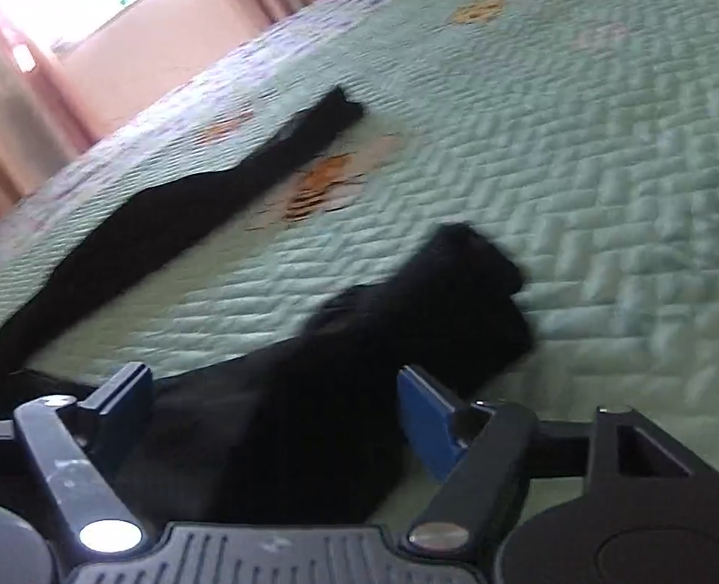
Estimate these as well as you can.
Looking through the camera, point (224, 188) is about 48.0 cm away.
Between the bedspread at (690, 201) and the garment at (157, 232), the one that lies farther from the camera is the garment.
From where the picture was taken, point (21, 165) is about 211.7 cm away.
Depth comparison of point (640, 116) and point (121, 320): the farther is point (121, 320).
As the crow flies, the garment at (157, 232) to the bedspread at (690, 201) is 42.3 cm.
